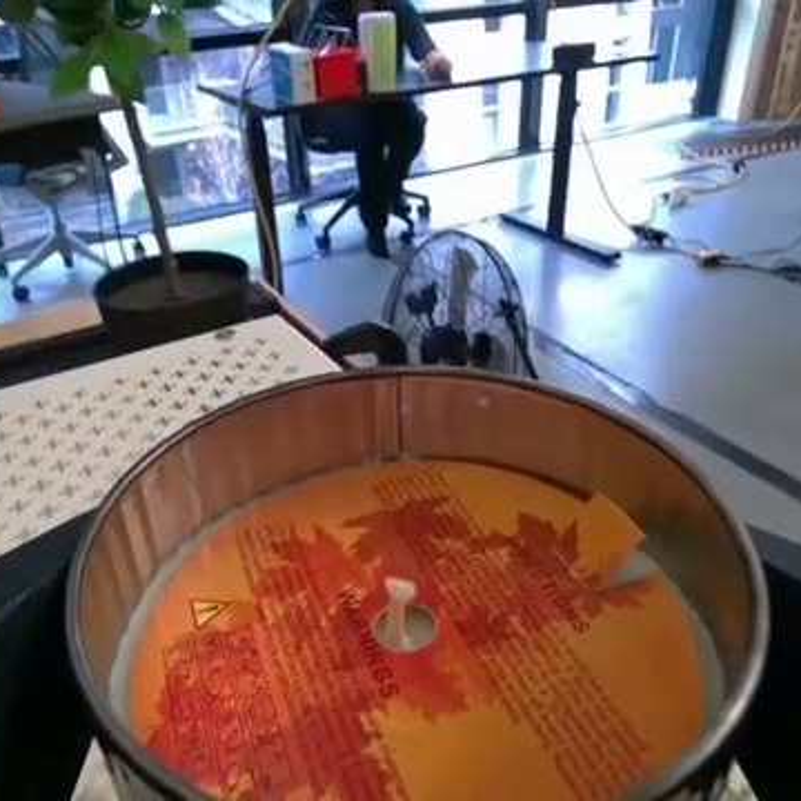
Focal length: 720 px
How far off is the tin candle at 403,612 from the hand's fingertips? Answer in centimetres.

Roughly 1.6 centimetres.

